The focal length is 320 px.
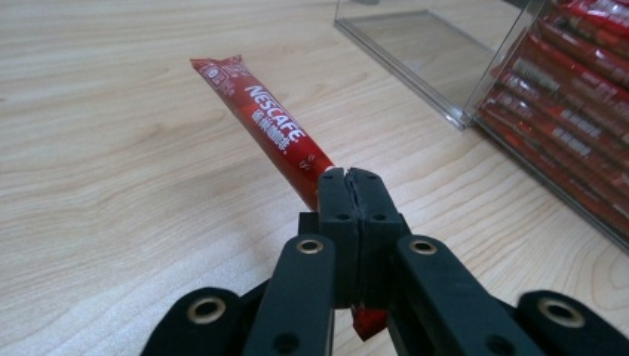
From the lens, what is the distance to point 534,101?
0.694ft

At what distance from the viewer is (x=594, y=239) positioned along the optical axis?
0.198 m

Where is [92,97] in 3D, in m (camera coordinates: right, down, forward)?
(-0.145, -0.053, 0.209)

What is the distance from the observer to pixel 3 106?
0.191 meters

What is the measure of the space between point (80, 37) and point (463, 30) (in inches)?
15.75

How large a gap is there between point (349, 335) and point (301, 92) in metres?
0.178

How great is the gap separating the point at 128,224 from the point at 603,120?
26.4 cm

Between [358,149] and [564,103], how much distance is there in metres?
0.130

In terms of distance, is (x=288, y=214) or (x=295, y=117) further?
(x=295, y=117)

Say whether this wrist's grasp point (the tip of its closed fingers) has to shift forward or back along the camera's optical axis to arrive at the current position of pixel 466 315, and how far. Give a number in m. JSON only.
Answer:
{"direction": "back", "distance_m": 0.062}

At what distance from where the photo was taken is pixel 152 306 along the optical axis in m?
0.133

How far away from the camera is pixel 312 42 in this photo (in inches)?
12.11

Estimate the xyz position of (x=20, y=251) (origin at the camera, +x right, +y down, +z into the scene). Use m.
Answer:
(-0.128, 0.032, 0.138)

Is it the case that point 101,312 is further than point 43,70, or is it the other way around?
point 43,70

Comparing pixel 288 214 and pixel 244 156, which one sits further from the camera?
pixel 244 156

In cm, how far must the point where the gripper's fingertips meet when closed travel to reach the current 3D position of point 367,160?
10.3

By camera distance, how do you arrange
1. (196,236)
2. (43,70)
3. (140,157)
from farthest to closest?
(43,70) → (140,157) → (196,236)

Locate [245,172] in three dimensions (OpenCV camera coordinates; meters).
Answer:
(-0.040, -0.003, 0.188)

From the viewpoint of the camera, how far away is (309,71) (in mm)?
272

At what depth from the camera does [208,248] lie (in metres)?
0.153

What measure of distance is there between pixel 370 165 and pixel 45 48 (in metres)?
0.251

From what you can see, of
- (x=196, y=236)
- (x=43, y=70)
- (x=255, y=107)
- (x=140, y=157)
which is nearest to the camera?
(x=255, y=107)

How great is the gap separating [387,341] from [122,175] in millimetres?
156

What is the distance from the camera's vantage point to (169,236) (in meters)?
0.154

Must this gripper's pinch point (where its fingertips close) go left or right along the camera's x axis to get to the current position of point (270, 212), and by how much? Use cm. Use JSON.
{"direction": "left", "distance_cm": 3.3}

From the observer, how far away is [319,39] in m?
0.315

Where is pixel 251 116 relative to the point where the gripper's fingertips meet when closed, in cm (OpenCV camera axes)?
(-3.4, -3.1, 1.1)
